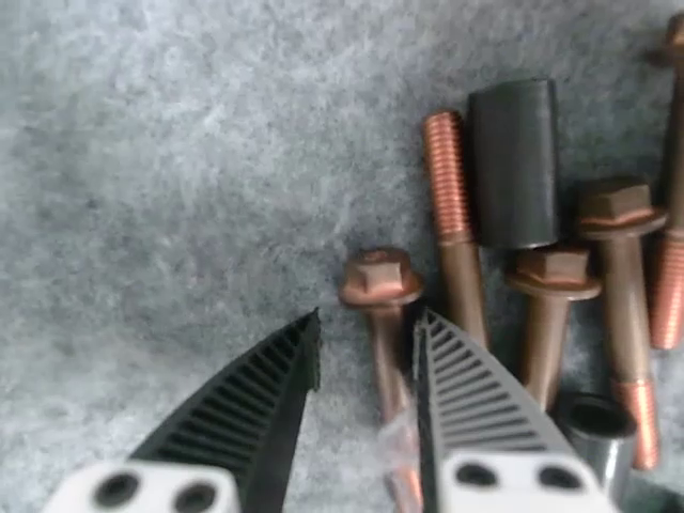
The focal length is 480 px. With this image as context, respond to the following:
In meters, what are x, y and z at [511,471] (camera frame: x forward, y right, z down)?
(0.070, 0.025, 0.031)

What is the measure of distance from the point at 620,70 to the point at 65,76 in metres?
0.127

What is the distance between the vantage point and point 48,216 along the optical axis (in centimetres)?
12.0

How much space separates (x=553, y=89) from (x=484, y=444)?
69 mm

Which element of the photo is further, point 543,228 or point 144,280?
point 144,280

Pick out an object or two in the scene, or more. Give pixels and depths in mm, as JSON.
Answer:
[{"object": "black sleeve", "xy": [513, 159], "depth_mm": 98}]

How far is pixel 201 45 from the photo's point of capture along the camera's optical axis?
11.1 cm

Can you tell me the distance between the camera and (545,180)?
0.324ft

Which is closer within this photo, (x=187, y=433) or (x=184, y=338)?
(x=187, y=433)

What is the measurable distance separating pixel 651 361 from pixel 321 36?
112 mm

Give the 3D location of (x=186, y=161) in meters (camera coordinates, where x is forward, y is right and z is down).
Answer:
(0.116, -0.037, -0.023)

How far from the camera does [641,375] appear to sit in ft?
0.364

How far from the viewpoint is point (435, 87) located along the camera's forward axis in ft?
0.361

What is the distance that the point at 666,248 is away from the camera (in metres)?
0.106

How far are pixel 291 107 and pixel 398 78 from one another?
0.083 feet

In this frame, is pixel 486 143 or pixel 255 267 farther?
pixel 255 267

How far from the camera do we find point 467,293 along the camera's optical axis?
0.362 ft

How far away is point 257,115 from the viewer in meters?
0.113
